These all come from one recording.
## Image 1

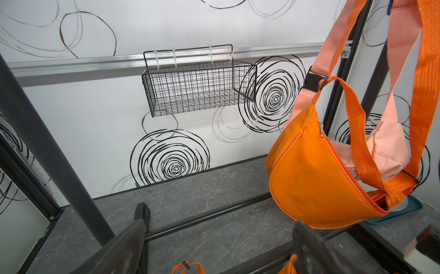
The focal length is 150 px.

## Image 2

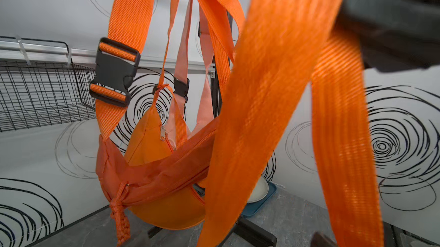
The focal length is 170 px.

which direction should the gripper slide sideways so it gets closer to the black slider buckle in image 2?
left

